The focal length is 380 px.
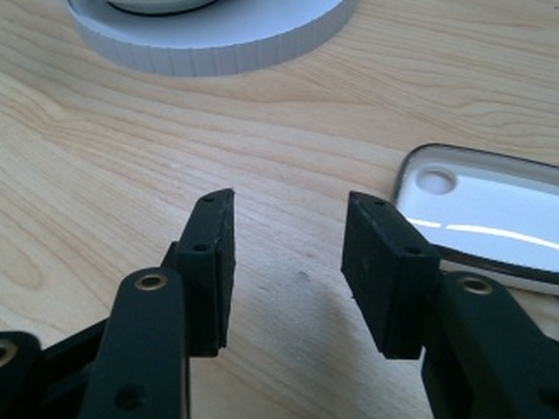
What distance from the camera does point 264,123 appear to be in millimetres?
162

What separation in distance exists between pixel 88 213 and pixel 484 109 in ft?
0.552

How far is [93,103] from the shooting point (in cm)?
17.0

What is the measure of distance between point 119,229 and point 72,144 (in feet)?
0.170

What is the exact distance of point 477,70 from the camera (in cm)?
18.2

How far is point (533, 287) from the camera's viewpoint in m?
0.117

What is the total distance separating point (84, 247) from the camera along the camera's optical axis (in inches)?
5.11

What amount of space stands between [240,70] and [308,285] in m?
0.110

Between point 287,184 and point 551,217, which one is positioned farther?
point 287,184

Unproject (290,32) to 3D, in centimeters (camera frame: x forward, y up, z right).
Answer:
(17.6, 8.2, 0.5)

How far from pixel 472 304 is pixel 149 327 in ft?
0.170

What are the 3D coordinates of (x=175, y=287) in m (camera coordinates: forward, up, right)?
(0.066, -0.014, -0.018)

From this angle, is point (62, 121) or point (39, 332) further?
point (62, 121)

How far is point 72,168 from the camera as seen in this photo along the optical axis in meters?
0.149

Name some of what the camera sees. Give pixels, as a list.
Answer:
- clear tag (512, 213)

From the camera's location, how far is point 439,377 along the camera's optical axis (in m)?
0.067

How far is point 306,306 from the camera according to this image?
0.119 m

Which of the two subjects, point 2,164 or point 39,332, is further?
point 2,164
